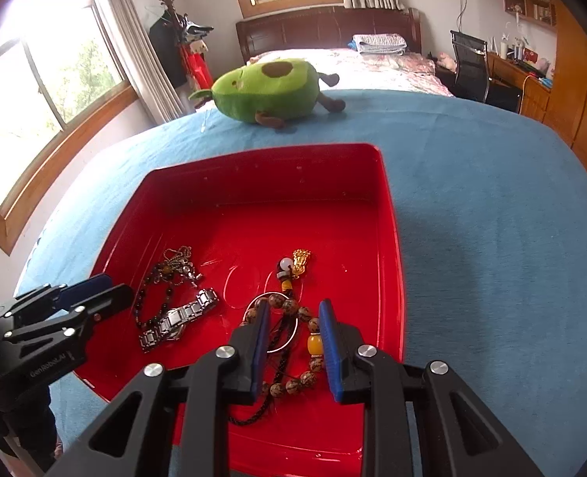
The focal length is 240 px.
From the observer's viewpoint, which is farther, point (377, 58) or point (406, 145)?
point (377, 58)

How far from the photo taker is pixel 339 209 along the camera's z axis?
23.5cm

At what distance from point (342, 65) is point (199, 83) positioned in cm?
123.9

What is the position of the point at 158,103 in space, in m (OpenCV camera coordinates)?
(-1.057, -1.071, 1.453)

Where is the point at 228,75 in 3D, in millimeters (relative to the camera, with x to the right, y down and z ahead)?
(-108, -275, 328)

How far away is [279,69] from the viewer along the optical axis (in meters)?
0.313

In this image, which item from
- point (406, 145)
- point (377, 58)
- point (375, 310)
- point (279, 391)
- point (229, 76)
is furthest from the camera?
point (377, 58)

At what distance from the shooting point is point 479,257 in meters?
0.172

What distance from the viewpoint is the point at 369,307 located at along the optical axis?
174mm

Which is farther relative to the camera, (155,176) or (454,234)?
(155,176)

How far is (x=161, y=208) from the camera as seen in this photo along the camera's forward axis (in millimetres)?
262

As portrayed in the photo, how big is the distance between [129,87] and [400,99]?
1.941 metres

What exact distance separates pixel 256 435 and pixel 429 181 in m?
0.292

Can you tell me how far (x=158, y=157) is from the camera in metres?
0.413

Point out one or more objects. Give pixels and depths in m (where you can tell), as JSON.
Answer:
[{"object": "brown bead bracelet", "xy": [306, 379]}, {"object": "green avocado plush", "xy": [266, 91], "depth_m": 0.315}, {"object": "blue blanket", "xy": [490, 252], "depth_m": 0.171}, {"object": "ball chain", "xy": [178, 254]}, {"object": "ring", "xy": [297, 331]}, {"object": "silver link watch", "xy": [176, 320], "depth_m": 0.186}]

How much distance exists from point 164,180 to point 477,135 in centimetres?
44.9

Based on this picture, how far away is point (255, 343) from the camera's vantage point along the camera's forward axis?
8.2cm

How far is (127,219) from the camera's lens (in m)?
0.212
